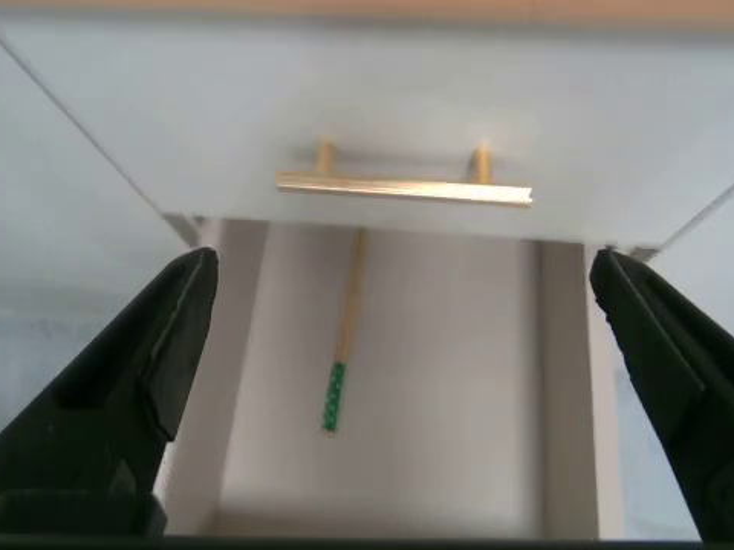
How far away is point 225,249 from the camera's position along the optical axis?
429 millimetres

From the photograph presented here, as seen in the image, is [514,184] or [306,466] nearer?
[514,184]

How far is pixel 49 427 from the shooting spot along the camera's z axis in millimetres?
70

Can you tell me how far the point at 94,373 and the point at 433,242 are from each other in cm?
48.8

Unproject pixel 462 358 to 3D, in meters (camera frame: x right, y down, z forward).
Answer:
(0.097, 0.085, 0.508)

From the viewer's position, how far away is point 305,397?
508 millimetres

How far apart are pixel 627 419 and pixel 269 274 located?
64.8 cm

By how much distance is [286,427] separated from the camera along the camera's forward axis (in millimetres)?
500

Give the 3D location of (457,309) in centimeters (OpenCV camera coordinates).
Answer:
(9.6, 3.6, 52.5)

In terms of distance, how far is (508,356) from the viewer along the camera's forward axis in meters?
0.51

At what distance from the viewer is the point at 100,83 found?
0.23 m

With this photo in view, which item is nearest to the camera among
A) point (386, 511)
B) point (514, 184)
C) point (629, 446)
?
point (514, 184)

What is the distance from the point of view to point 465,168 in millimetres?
280

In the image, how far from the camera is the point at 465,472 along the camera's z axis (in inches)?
18.67

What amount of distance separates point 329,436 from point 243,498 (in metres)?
0.10

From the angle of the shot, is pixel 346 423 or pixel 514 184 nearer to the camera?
pixel 514 184

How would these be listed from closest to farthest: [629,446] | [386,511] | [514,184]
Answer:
[514,184] → [386,511] → [629,446]

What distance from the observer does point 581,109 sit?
22.5 cm

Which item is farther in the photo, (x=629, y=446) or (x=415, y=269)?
(x=629, y=446)

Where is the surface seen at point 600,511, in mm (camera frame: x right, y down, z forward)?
(161, 163, 342)

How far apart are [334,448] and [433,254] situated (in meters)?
0.23

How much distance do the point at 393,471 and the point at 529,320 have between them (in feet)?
0.67

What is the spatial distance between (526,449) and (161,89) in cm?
43.0
